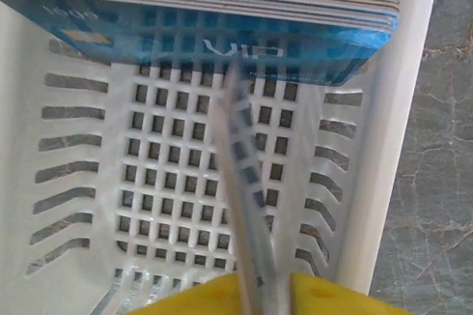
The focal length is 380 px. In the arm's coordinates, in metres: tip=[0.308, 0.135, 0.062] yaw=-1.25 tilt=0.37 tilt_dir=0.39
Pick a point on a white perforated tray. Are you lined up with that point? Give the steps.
White perforated tray: pixel (97, 217)
Spot straight below the gripper: (270, 291)
Error right in the picture ≈ -0.064 m
Error up in the picture ≈ 0.007 m
Picture right, in the arm's axes = (cos(yaw), sin(yaw)) = (cos(-1.25), sin(-1.25)) = (0.315, -0.949)
Picture up, in the arm's axes = (-sin(yaw), cos(yaw)) = (0.949, 0.315)
Move = error right × picture right + error up × picture up = -0.064 × (0.315, -0.949) + 0.007 × (0.949, 0.315) = (-0.014, 0.063) m
Target = tip + move = (0.308, 0.135) + (-0.014, 0.063) = (0.294, 0.198) m
Distance to move = √((-0.014)² + 0.063²) = 0.065 m
Lined up (within 0.02 m)? 0.065 ≥ 0.02, so no
